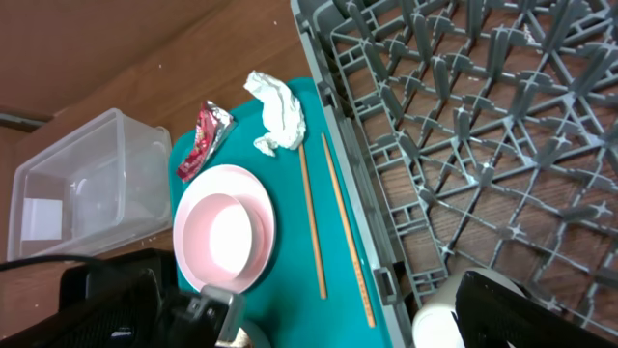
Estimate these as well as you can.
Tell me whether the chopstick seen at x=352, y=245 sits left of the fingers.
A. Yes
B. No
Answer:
B. No
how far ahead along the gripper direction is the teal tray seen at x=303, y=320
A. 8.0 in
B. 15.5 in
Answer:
A. 8.0 in
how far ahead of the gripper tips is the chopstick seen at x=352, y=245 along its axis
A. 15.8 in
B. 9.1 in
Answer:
B. 9.1 in
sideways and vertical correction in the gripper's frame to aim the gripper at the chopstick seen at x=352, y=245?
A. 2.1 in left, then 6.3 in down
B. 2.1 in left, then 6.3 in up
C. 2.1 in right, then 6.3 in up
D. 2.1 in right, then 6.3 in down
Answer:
D. 2.1 in right, then 6.3 in down
